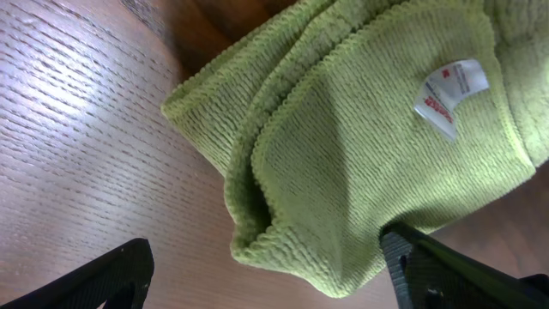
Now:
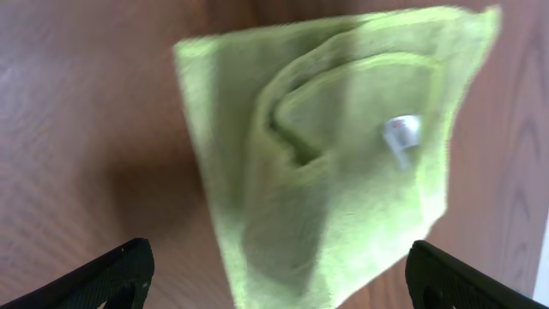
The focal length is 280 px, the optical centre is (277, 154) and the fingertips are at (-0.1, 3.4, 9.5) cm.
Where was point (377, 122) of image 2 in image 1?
[404, 93]
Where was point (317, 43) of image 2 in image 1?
[298, 34]
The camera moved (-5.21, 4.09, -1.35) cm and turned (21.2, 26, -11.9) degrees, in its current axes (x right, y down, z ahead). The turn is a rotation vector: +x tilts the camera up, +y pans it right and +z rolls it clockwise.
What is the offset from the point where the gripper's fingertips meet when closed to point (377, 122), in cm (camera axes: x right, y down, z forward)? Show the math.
Same point in image 1: (404, 93)
Lens distortion: small
Without the rotation = (404, 93) rotated by (-21.2, -26, 11.9) degrees = (267, 212)
Disparity in x = 267 - 377 = -110 px
Pixels from centre = 267 - 277 = -10 px
Depth = (focal length × move right - pixels from centre × move ahead) / disparity = (280 × (-5.21) - (-10) × (-1.35)) / (-110) = (-1458.8 - 13.5) / (-110) = -1472.3 / (-110) = 13.4 cm
Right of the camera = (x - centre x) × depth / focal length = (377 - 277) × 13.4 / 280 = 4.8 cm
Down from the camera = (y - centre y) × depth / focal length = (122 - 154) × 13.4 / 280 = -1.5 cm
From the fingertips = (right, down, depth) - fingertips = (4.8, -1.5, 13.4) - (-0.1, 3.4, 9.5) = (4.9, -4.9, 3.9) cm
If I closed now, would that point be between the fingertips? no
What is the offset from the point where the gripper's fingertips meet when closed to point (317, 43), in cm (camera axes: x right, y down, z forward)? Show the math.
Same point in image 1: (298, 34)
Lens distortion: small
Without the rotation = (298, 34) rotated by (-21.2, -26, 11.9) degrees = (183, 135)
Disparity in x = 183 - 317 = -134 px
Pixels from centre = 183 - 277 = -94 px
Depth = (focal length × move right - pixels from centre × move ahead) / disparity = (280 × (-5.21) - (-94) × (-1.35)) / (-134) = (-1458.8 - 126.9) / (-134) = -1585.7 / (-134) = 11.8 cm
Right of the camera = (x - centre x) × depth / focal length = (317 - 277) × 11.8 / 280 = 1.7 cm
Down from the camera = (y - centre y) × depth / focal length = (43 - 154) × 11.8 / 280 = -4.7 cm
From the fingertips = (right, down, depth) - fingertips = (1.7, -4.7, 11.8) - (-0.1, 3.4, 9.5) = (1.8, -8.1, 2.3) cm
If I closed now, would that point be between the fingertips? no
